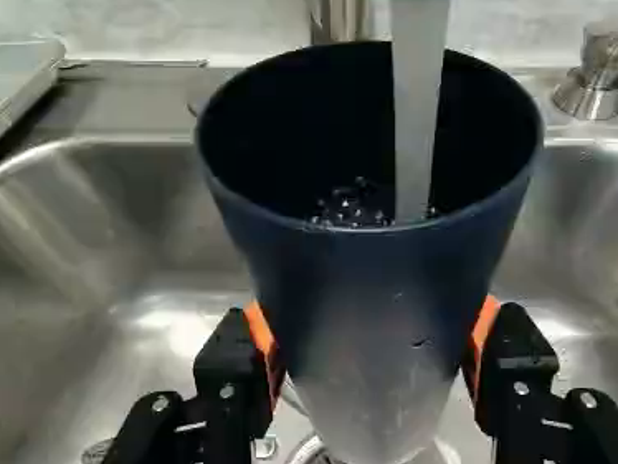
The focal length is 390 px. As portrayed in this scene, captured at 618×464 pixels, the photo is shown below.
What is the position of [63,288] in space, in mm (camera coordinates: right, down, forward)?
(-207, 48, 375)

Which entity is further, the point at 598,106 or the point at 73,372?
the point at 73,372

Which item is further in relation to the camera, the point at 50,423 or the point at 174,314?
the point at 174,314

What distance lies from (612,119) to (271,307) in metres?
0.32

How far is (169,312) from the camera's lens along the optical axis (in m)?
0.44

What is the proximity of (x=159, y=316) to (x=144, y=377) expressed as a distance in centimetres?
6.0

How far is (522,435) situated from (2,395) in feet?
1.25

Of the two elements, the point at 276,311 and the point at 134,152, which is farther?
the point at 134,152

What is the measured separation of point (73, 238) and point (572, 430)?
0.38 metres

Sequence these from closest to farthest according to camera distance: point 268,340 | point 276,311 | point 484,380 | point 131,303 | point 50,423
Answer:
point 276,311
point 484,380
point 268,340
point 50,423
point 131,303

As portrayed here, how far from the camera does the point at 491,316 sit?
129 millimetres

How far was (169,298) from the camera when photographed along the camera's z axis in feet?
1.45

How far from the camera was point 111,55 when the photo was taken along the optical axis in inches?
16.02

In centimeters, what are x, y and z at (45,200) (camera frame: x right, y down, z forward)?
(-20.2, -2.5, 33.9)

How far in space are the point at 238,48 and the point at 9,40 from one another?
21.8 centimetres

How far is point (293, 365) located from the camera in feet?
0.37

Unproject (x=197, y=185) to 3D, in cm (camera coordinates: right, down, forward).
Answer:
(-9.1, -3.9, 34.5)

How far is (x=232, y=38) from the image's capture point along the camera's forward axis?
381mm

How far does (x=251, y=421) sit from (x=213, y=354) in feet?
0.08

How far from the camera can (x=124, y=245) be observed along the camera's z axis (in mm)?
393

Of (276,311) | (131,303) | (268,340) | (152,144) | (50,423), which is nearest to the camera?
(276,311)

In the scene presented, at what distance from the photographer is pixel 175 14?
37.3cm

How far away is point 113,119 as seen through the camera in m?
0.35
